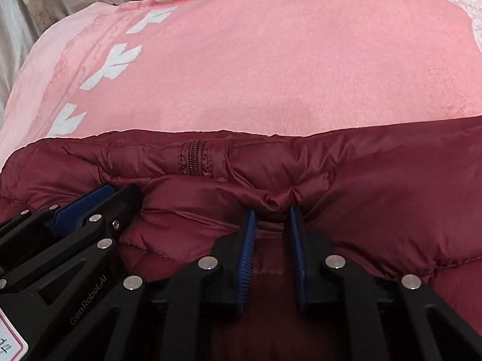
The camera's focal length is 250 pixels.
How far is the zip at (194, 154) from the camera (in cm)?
15.3
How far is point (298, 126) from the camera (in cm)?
17.9
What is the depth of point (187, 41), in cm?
30.9
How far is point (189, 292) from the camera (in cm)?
6.3
